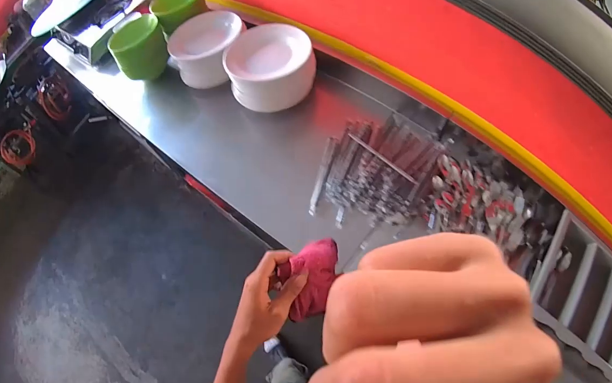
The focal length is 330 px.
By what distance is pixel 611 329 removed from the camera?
1.627 ft

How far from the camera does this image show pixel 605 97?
0.336m

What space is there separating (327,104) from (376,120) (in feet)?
0.526

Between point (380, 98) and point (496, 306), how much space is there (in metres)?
0.898

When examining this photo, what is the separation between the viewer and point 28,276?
5.295 feet

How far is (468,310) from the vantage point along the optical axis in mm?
66

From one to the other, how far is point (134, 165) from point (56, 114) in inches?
27.58

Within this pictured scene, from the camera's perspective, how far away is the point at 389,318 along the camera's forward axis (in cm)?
6.5

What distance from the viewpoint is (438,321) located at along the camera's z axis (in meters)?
0.065

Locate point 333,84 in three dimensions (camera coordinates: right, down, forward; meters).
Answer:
(0.080, -0.330, 0.980)

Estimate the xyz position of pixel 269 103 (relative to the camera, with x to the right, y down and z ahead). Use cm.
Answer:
(-9.5, -22.7, 82.8)

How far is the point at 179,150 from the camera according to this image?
972 millimetres

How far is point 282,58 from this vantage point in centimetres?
81.9

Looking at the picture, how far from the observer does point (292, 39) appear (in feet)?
2.754

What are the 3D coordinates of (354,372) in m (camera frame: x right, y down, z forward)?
(0.009, 0.033, 0.054)
